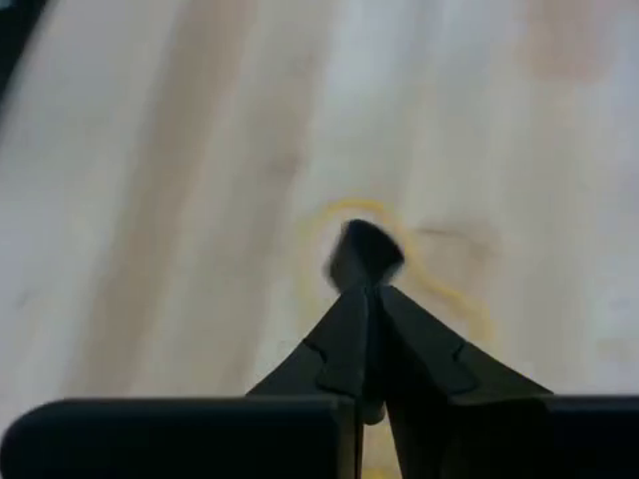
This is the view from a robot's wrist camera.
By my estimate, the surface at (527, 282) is 0.198 metres from the camera.
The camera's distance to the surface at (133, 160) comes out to 0.210 metres.
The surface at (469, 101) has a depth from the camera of 0.218 metres.
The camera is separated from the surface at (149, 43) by 0.224 metres.
